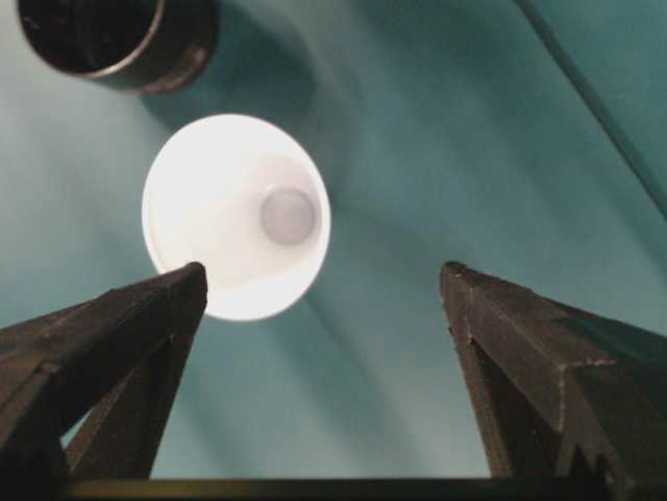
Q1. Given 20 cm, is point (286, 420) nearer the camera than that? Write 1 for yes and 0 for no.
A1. 0

